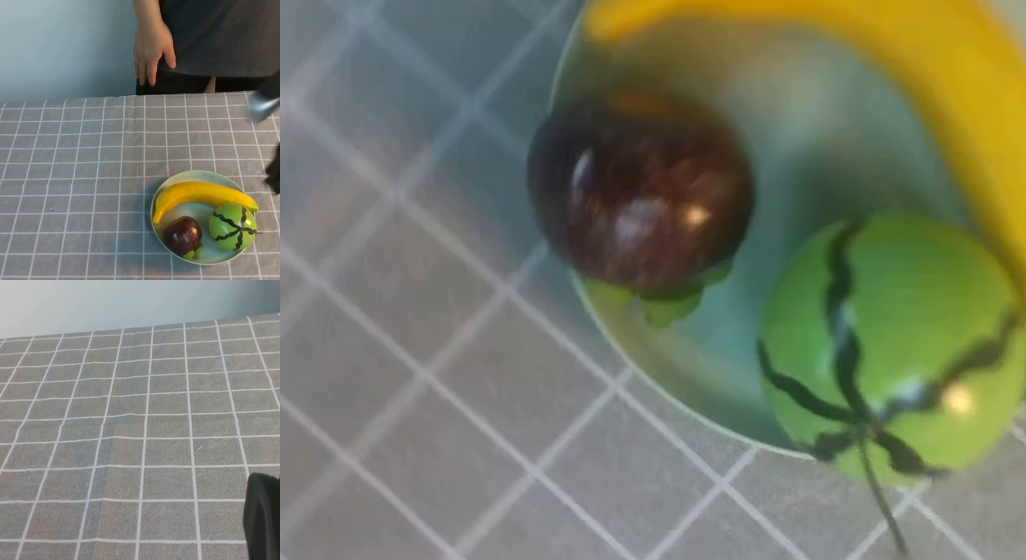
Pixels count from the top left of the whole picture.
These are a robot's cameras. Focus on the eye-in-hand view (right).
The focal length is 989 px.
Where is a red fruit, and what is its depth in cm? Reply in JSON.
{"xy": [640, 190], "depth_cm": 24.3}
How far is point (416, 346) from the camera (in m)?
0.28
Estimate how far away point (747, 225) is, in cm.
26.5
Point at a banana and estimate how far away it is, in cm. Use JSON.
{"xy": [985, 111], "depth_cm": 25.7}
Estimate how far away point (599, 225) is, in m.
0.25
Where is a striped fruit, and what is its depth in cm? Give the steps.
Location: (894, 347)
Edges: (812, 453), (980, 243)
Size in the image = √((980 - 812)² + (453 - 243)²) = 269 px
Real size ≈ 6.8 cm
Distance from the camera = focal length × real size / size in the image = 989 × 6.8 / 269 = 25.0 cm
